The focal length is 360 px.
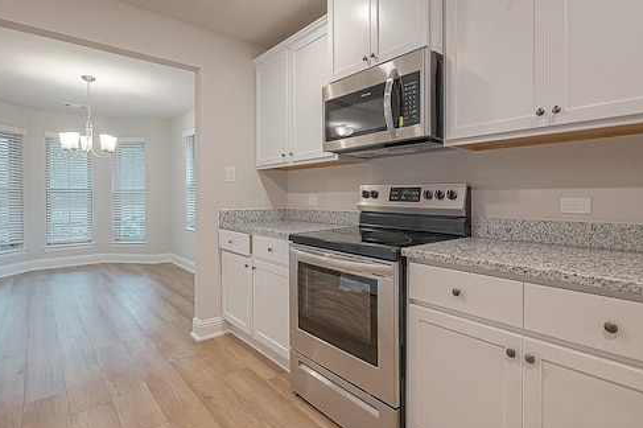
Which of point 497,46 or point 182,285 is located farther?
point 182,285

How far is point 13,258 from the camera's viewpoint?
577 cm

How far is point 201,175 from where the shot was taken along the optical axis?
300 cm

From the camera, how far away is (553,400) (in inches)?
45.0

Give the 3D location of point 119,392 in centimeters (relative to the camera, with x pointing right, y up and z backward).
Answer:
(-122, -108, -230)

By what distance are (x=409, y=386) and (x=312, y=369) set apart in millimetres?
662

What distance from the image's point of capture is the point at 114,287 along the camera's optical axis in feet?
16.0

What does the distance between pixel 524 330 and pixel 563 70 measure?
3.29ft

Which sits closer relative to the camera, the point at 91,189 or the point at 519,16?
the point at 519,16

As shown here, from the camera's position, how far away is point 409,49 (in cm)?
173

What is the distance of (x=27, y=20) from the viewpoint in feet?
7.37

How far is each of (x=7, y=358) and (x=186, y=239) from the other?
3.23 meters

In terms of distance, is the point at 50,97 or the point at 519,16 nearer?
the point at 519,16

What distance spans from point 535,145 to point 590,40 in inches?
21.4

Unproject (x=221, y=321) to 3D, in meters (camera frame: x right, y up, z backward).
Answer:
(-0.86, -0.92, -3.18)

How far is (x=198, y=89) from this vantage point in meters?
2.99

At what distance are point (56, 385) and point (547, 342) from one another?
9.26 ft

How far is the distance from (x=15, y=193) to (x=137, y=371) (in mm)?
4927

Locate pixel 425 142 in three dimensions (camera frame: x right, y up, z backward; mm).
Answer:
(535, 370, -1768)

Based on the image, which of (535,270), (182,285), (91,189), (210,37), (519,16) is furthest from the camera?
(91,189)

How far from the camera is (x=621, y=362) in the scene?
100 cm

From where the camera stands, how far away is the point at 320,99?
2534mm

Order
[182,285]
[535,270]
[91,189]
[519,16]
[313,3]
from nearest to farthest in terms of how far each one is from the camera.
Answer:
[535,270], [519,16], [313,3], [182,285], [91,189]
